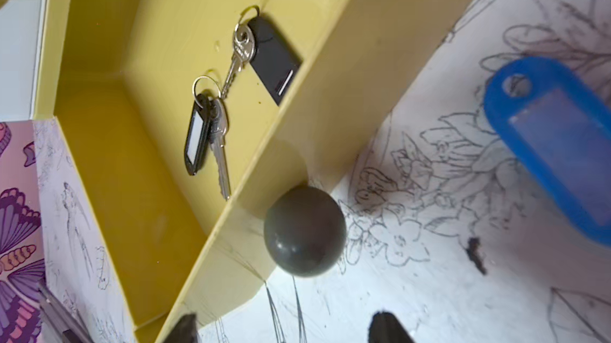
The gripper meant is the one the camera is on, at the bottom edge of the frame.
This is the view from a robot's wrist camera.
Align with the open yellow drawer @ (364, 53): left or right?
right
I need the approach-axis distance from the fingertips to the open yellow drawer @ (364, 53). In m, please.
0.029 m
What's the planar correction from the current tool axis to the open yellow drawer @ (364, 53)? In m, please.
right by 0.019 m, up by 0.063 m
